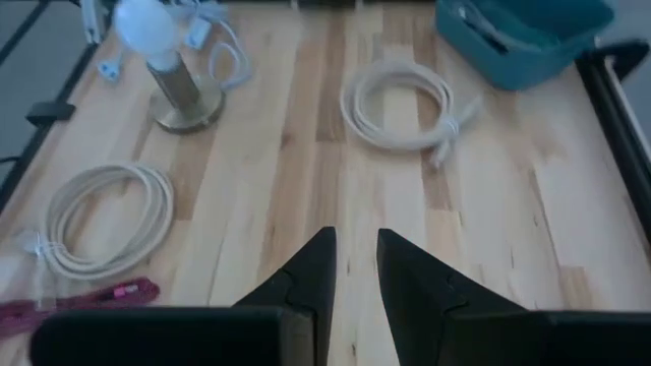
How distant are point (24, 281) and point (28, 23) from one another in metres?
0.480

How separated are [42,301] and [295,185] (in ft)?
0.890

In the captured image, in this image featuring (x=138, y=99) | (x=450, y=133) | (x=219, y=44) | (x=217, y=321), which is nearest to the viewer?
(x=217, y=321)

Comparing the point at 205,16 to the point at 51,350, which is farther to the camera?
the point at 205,16

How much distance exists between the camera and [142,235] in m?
0.352

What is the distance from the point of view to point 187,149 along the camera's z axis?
0.421 m

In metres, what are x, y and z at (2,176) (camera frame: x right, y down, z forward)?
(-0.410, -0.010, 0.414)

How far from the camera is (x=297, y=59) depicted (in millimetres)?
491

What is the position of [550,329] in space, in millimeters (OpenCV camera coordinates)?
(24, 16, 35)

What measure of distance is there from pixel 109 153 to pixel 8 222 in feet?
0.430

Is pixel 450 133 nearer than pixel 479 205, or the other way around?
pixel 479 205

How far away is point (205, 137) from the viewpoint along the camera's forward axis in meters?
0.429

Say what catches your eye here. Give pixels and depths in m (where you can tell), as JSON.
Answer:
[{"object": "red braided cable", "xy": [82, 303]}, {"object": "cream cable coil", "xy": [401, 102]}, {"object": "white globe", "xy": [167, 61], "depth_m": 0.374}, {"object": "teal bin", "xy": [529, 37], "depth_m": 0.468}]

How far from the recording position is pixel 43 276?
0.323 meters

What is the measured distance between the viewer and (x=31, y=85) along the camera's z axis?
0.489m

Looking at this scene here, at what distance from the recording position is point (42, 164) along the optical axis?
0.421 metres

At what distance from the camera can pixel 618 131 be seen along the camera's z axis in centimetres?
39.3

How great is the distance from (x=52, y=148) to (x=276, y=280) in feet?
1.673
